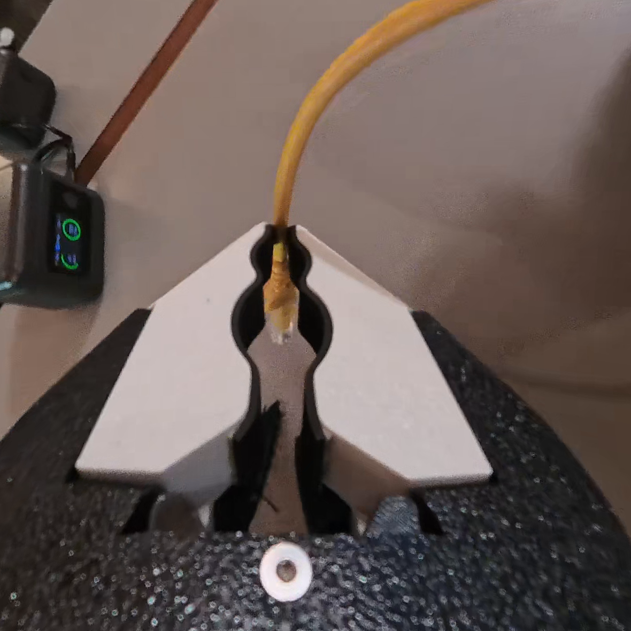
What's the camera's distance to point (x=308, y=290)? Roughly is fine.

10 centimeters

Let me know the depth of point (x=149, y=553). Roughly is fine.

5 centimeters

Tell me the distance from the viewpoint to point (x=254, y=433). Roughly is fine.

19 centimeters

Not the pixel distance, the real one: how far is point (x=270, y=452) from point (x=104, y=172)? Roughly is fine.

21 centimeters

Please tell me the depth of point (x=270, y=452) as seen from the camera. Roughly is fine.

21 centimeters

Need depth of point (x=124, y=466) from the camera. Roughly is fine.

6 centimeters

Kindly provide the distance between point (x=254, y=433) and point (x=149, y=553). Roughly is fine.

14 centimeters

